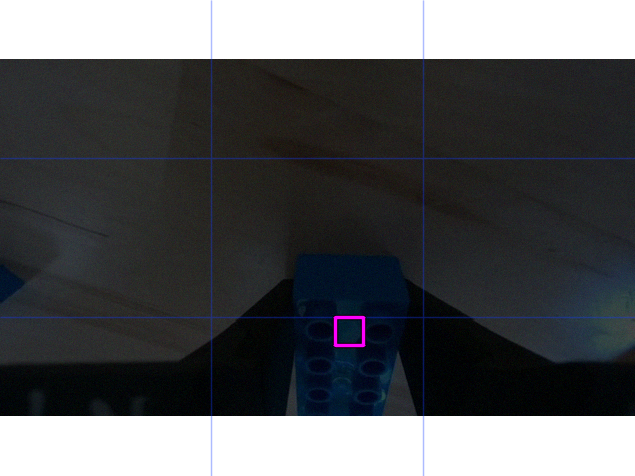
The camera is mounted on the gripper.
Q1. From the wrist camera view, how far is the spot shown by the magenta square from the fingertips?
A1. Approximately 22 millimeters

